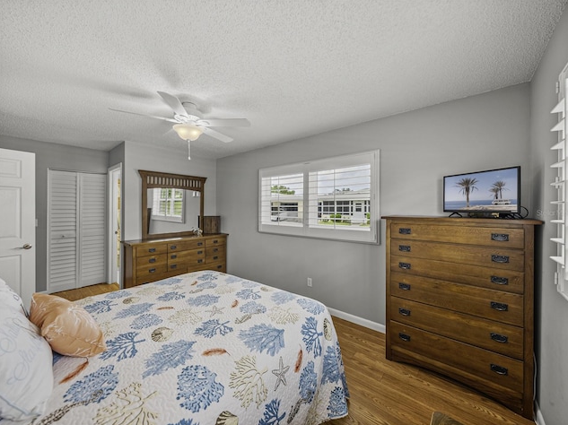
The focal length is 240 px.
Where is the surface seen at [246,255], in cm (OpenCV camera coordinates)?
(-69, 80, 442)

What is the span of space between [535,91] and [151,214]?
4831 mm

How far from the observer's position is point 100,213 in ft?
14.6

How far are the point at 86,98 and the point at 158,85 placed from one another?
0.88 m

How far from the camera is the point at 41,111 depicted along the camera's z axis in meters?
2.62

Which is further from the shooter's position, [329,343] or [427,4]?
[329,343]

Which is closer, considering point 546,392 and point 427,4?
point 427,4

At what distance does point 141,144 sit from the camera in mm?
3897

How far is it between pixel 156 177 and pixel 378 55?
12.4ft

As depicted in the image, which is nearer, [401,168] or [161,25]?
[161,25]

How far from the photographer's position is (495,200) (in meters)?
1.97

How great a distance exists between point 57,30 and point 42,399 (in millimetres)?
1895

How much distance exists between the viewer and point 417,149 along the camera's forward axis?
255cm

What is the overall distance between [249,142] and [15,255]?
10.2 ft

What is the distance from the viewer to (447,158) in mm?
2374

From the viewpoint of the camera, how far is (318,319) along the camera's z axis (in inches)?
68.8

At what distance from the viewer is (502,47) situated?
158 cm

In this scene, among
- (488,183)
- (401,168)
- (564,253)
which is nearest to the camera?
(564,253)

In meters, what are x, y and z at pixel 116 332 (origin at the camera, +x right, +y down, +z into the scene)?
(-1.02, 0.73, 1.46)

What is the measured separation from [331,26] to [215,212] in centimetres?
423

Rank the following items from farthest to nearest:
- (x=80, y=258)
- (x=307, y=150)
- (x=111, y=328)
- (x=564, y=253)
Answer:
(x=80, y=258)
(x=307, y=150)
(x=111, y=328)
(x=564, y=253)

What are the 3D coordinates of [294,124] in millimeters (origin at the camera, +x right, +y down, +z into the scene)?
(134, -1100, 2989)

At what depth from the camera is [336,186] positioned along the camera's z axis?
10.4 feet
